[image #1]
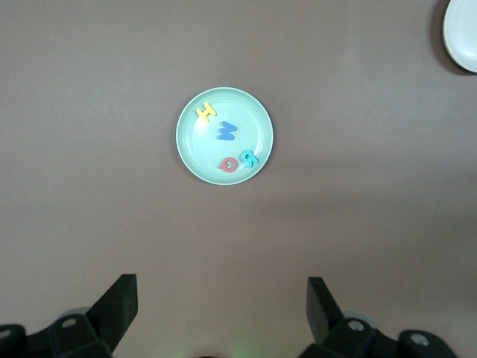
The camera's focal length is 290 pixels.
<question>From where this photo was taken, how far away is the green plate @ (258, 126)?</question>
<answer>23.9 inches</answer>
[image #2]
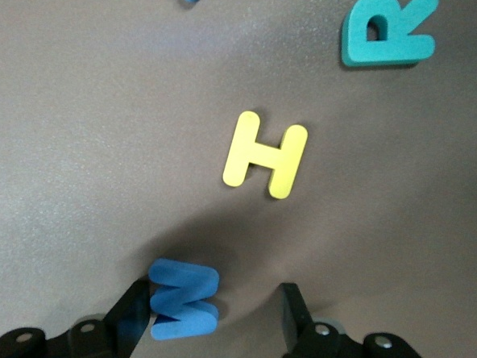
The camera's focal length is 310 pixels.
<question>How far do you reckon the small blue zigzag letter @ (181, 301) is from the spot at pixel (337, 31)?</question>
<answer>5.3 inches</answer>
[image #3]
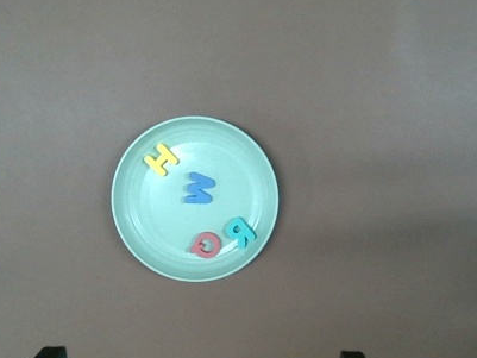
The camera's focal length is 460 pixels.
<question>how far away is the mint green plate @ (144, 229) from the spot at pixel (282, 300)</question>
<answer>7.7 inches</answer>
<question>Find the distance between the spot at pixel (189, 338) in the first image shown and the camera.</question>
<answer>27.6 inches</answer>
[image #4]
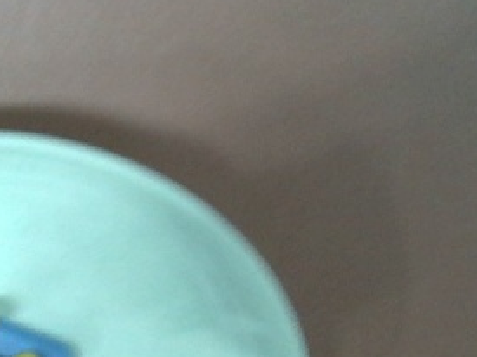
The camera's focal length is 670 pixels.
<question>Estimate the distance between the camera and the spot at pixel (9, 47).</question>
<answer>7.7 inches</answer>
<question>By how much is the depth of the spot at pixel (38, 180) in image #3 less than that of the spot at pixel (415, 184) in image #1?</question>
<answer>3.8 inches</answer>
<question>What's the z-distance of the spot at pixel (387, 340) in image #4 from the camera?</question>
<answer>9.7 inches</answer>
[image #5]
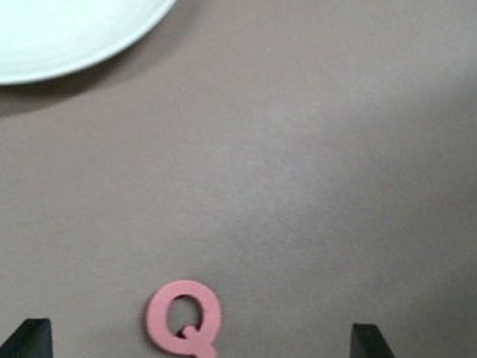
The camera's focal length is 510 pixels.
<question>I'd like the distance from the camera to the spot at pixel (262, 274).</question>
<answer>9.8 inches</answer>
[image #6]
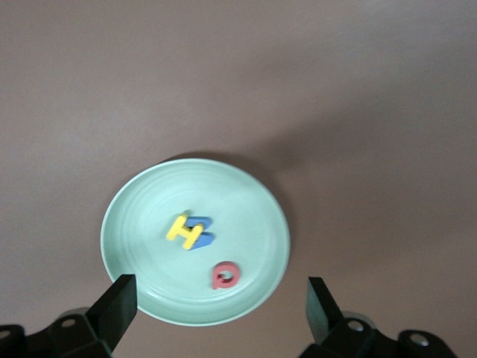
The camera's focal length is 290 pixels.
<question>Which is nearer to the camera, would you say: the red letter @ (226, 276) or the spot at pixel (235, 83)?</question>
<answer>The spot at pixel (235, 83)</answer>
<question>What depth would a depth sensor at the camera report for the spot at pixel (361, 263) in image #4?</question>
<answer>9.3 inches</answer>
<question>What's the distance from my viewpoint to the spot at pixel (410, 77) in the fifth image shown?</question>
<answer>11.9 inches</answer>
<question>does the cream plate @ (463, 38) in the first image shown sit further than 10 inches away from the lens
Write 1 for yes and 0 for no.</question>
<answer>1</answer>
